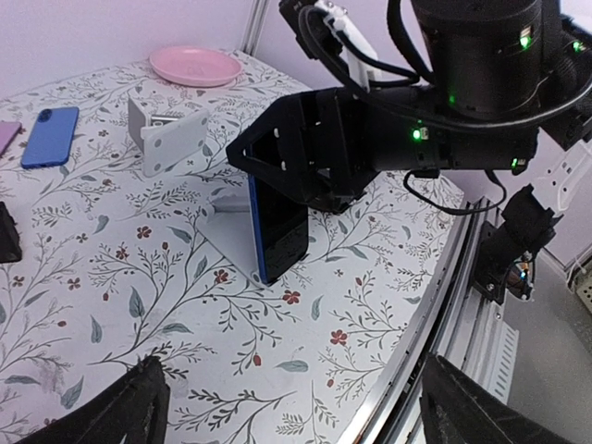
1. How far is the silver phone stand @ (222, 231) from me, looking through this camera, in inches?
Roughly 13.4 inches.
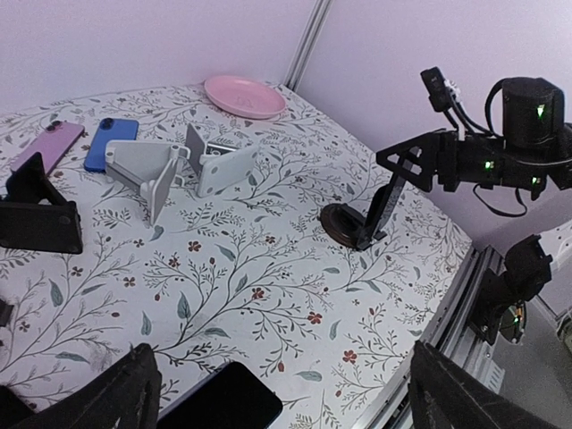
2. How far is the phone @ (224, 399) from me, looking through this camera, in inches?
Roughly 9.4 inches.
